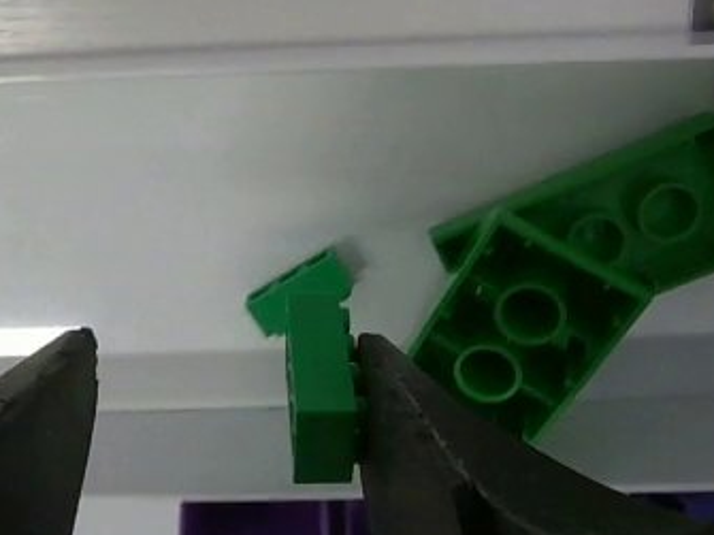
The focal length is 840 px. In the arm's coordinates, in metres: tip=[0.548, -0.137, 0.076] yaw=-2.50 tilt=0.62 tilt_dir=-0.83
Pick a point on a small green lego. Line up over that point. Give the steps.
Small green lego: pixel (320, 380)
Going straight down, the gripper lands at: (248, 269)
Gap right in the image ≈ 0.017 m
Gap up in the image ≈ 0.001 m
Image right, in the arm's axes = (cos(yaw), sin(yaw)) = (cos(-2.50), sin(-2.50)) = (-0.801, -0.598)
Image up, in the arm's axes = (-sin(yaw), cos(yaw)) = (0.598, -0.801)
Move = gap right × image right + gap up × image up = 0.017 × (-0.801, -0.598) + 0.001 × (0.598, -0.801) = (-0.013, -0.011) m
Target = tip + move = (0.548, -0.137) + (-0.013, -0.011) = (0.535, -0.148) m
Length of the move = √((-0.013)² + (-0.011)²) = 0.017 m
Lined up already (within 0.02 m)? 0.017 < 0.02, so yes
